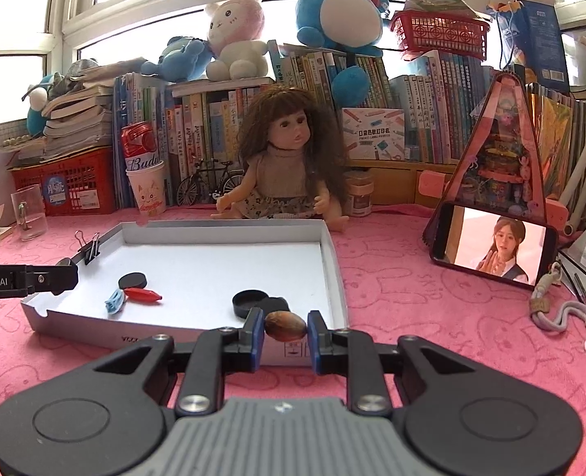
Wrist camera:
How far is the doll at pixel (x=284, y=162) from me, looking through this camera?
about 47.9cm
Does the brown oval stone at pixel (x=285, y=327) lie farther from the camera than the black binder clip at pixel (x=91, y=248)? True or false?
false
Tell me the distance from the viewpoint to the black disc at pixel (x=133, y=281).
about 29.8cm
